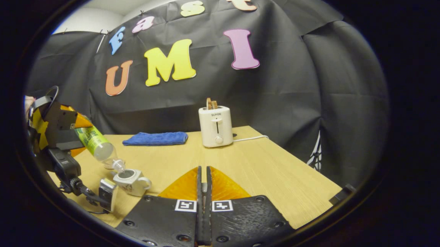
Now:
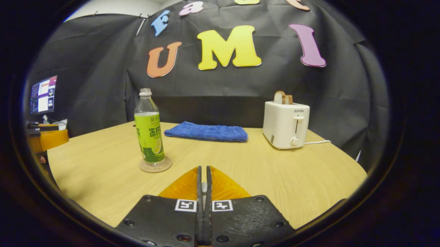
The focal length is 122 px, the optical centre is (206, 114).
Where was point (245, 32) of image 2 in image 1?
[183, 47]
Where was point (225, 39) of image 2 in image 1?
[166, 55]
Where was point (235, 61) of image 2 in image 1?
[174, 75]
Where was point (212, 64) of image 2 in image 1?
[156, 80]
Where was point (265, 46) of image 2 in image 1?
[199, 58]
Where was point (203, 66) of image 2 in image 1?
[149, 83]
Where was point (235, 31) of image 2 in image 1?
[174, 47]
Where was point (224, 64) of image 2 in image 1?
[166, 79]
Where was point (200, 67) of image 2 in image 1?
[147, 84]
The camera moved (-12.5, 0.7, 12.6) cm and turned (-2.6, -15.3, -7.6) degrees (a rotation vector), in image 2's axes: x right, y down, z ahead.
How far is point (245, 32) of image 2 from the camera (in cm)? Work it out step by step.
In image 1: (183, 47)
Lens distortion: too large to triangulate
Depth ~ 52.4 cm
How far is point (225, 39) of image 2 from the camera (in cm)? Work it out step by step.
In image 1: (166, 55)
Lens distortion: too large to triangulate
Depth ~ 58.5 cm
